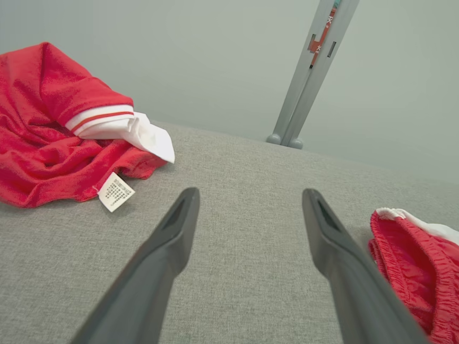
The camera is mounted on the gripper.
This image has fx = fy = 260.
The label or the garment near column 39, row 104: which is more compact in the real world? The label.
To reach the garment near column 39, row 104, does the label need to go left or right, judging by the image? Left.
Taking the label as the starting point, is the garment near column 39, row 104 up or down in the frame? Up.
